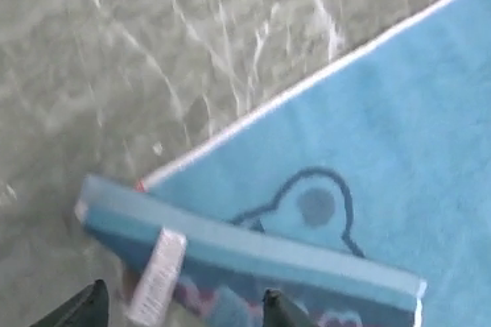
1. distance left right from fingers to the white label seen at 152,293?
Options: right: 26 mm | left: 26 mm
left: 26 mm
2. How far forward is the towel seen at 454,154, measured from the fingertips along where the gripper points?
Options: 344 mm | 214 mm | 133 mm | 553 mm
214 mm
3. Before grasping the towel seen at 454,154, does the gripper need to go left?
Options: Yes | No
No
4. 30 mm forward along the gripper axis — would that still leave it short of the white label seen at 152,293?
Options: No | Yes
Yes
